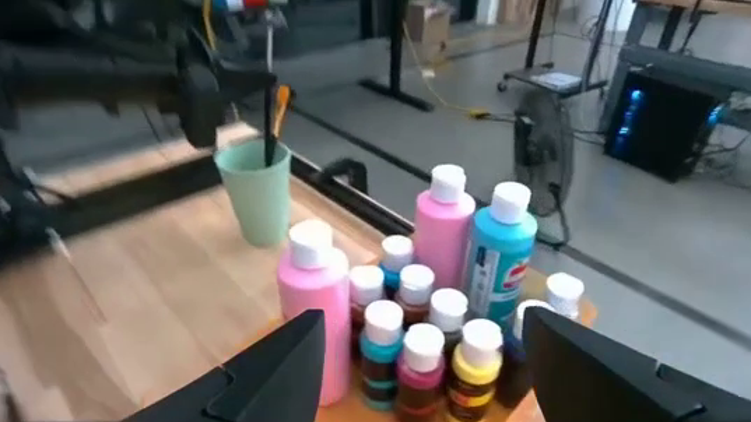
- end effector lateral offset to the mint-green cup: 6.2 in left
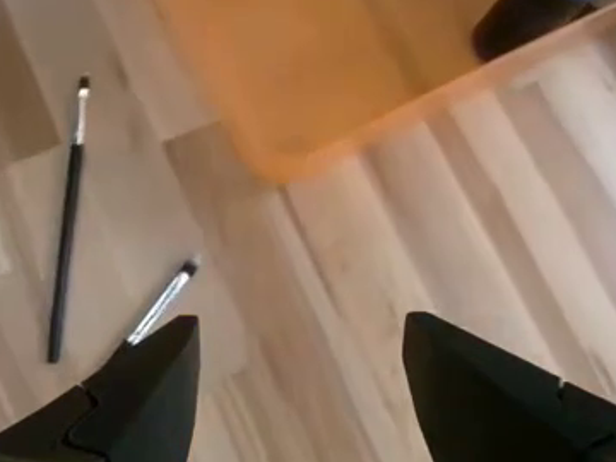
- end effector lateral offset to the brush @ 158,302: 2.3 in left
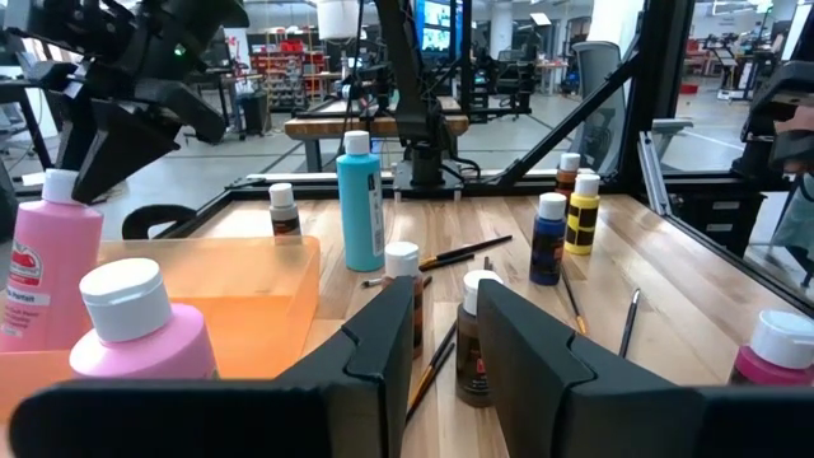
- end effector lateral offset to the orange tray @ 242,286: 7.2 in left
